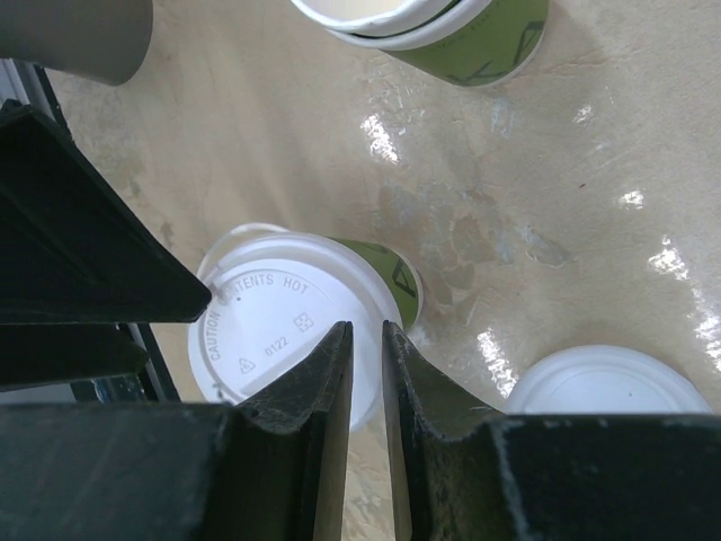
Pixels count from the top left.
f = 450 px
Q1. What forward distance along the tool axis separates the fingertips from the smooth grey cylinder at pixel x=96, y=40?
A1. 10.9 inches

Q2. how much left or right till im lined up with the white lid at pixel x=589, y=378
A2. right by 4.3 inches

Q3. How far ahead along the tool axis is the white lid at pixel x=589, y=378 from the TCP?
A3. 0.7 inches

Q4. Which way, and how far, should the hand shift sideways to be centered on the smooth grey cylinder at pixel x=96, y=40?
A4. left by 8.3 inches

